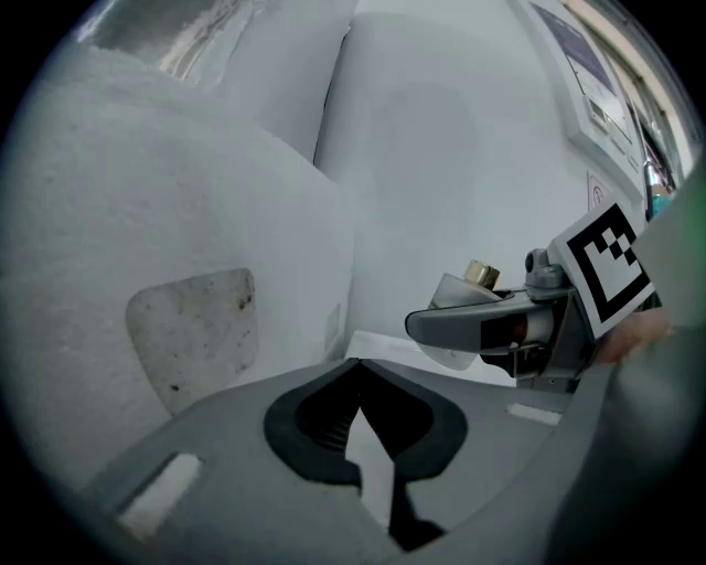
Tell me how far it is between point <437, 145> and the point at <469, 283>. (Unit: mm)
Somewhere around 259 mm.
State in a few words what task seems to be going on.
Handling an item with grippers
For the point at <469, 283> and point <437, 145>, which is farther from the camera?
Farther: point <437, 145>
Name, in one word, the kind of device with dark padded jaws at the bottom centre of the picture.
Gripper
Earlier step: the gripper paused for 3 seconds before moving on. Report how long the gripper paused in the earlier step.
The gripper paused for 3 seconds.
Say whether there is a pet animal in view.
No, there is no pet animal in view.
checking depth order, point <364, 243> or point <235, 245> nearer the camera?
Point <235, 245>, by the look of it.
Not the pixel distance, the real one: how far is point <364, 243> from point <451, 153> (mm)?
Roughly 223 mm in a straight line.
